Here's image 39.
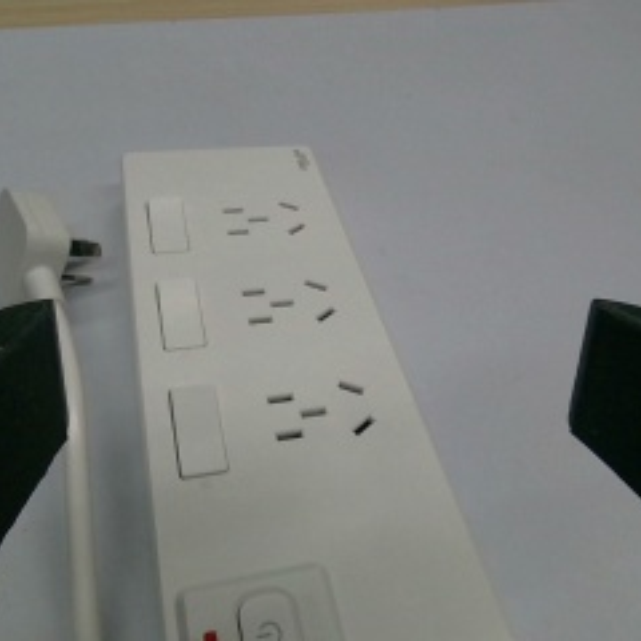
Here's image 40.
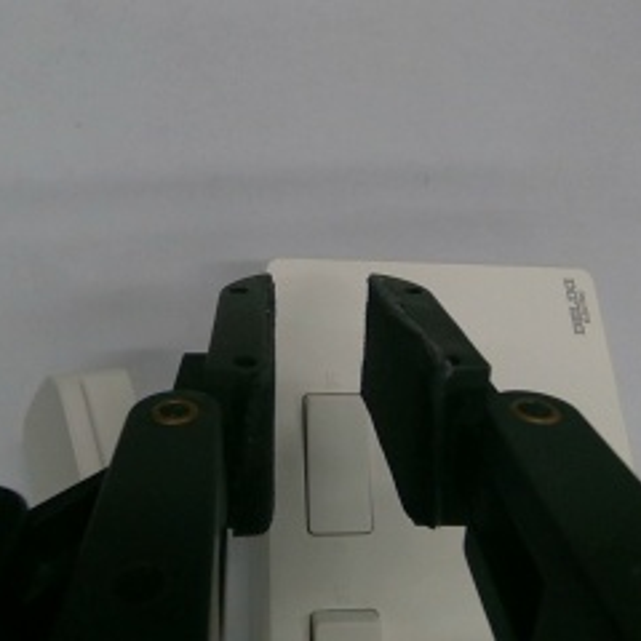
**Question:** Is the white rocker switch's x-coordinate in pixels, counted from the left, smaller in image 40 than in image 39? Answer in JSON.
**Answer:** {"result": "no"}

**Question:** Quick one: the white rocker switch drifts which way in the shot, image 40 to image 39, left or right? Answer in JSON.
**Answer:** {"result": "left"}

